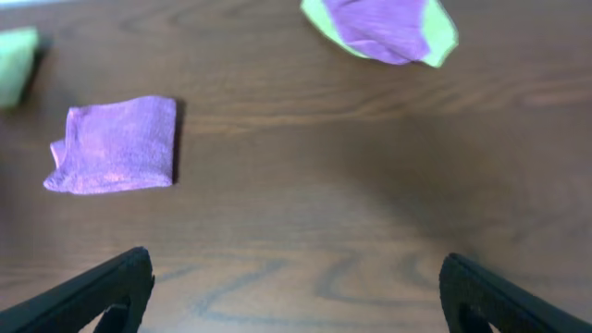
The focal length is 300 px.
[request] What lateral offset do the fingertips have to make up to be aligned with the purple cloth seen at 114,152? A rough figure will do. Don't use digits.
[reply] Left by nine inches.
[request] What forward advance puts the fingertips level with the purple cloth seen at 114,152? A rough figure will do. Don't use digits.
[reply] Eleven inches.
